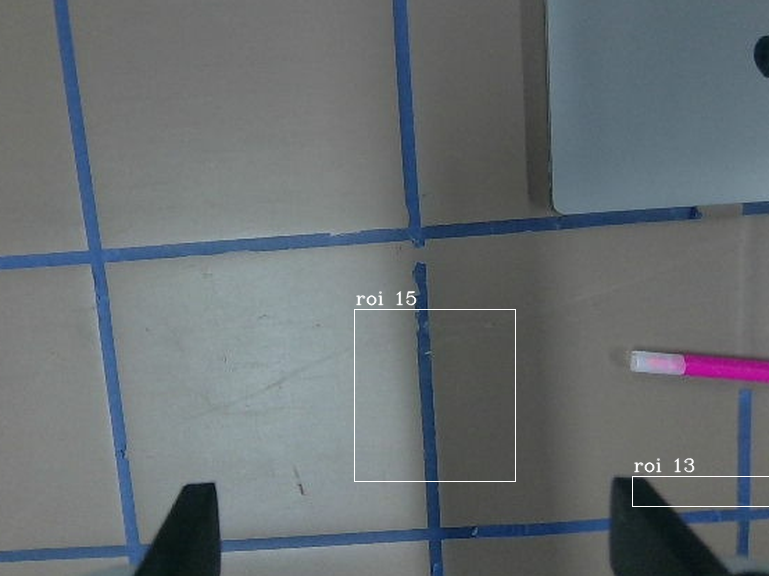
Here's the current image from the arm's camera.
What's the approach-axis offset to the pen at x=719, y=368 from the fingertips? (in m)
0.314 m.
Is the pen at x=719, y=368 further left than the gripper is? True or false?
False.
